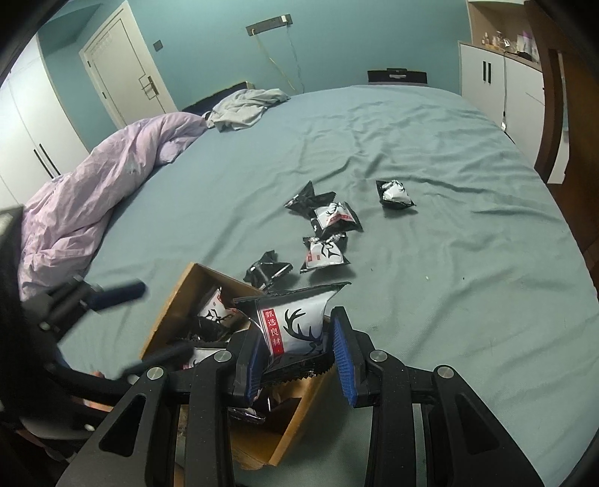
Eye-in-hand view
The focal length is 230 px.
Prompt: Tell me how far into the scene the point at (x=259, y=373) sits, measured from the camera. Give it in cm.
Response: 8.1 centimetres

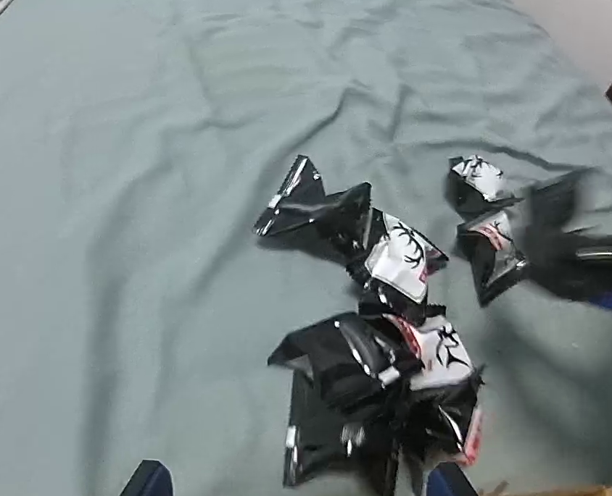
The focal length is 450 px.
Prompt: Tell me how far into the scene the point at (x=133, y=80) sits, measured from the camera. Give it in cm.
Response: 33.6 centimetres

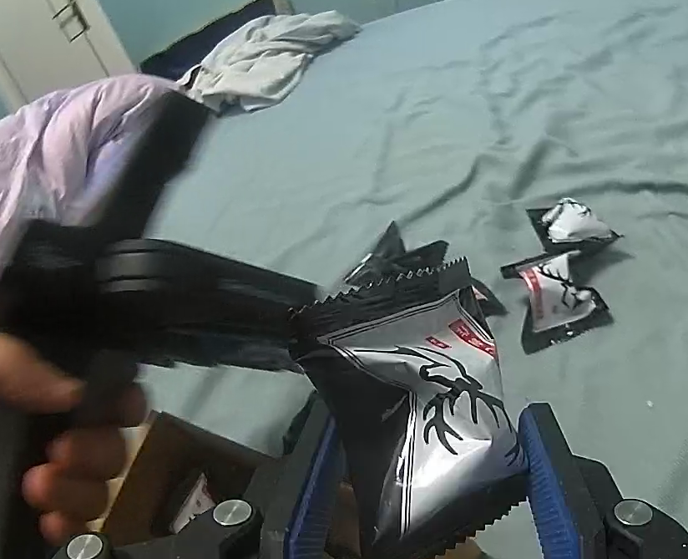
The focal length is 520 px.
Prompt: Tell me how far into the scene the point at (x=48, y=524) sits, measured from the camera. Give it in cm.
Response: 14.4 centimetres

